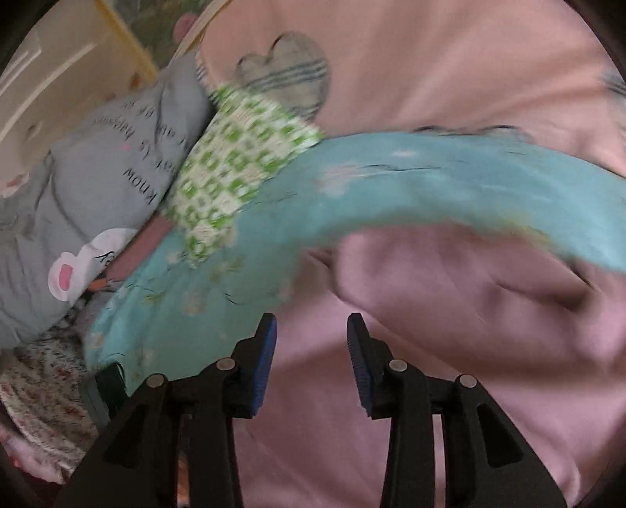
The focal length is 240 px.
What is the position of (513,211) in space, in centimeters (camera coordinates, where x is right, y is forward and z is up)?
(21.4, 18.1, 4.8)

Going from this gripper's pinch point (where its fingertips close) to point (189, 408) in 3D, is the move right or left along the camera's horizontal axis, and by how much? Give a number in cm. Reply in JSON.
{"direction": "left", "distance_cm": 4.3}

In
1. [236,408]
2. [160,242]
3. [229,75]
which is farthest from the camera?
[160,242]

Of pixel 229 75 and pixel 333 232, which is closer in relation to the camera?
pixel 333 232

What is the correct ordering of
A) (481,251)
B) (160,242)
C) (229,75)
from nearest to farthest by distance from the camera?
(481,251)
(229,75)
(160,242)

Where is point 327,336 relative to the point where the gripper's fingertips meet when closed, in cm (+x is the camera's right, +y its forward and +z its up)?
(1.6, 9.4, -4.0)

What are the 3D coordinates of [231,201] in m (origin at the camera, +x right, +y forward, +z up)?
(-0.148, 0.428, 0.105)

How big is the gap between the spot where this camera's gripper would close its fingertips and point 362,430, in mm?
90

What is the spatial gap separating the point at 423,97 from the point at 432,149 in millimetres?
74

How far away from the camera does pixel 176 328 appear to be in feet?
1.20

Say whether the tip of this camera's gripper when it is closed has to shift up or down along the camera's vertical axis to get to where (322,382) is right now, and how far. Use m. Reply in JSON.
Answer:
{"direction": "down", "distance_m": 0.060}

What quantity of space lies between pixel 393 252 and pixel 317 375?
133mm

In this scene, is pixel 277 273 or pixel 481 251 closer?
pixel 481 251

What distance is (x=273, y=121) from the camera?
0.41 m

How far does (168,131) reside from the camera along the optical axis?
0.40m

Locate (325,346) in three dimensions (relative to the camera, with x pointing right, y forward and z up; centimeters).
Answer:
(1.5, 21.9, -8.5)

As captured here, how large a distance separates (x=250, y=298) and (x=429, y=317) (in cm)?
23.7

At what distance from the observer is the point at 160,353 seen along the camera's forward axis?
0.34 metres

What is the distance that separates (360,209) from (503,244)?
0.599 ft

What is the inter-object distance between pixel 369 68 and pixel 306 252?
26.3cm

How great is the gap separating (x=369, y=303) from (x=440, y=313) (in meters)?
0.07

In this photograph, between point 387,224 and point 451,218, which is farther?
point 387,224

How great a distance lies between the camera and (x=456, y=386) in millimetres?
69

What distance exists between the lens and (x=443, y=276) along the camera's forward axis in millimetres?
180

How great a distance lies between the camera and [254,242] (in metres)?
0.39

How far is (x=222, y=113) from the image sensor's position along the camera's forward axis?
0.42 m

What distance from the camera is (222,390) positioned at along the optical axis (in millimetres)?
68
